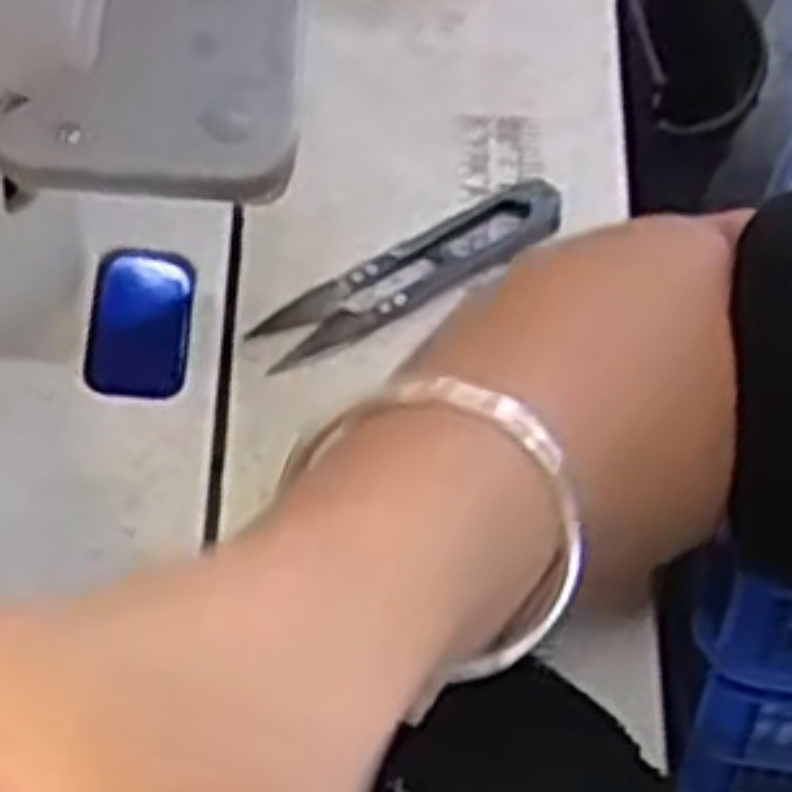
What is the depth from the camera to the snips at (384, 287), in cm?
47.9
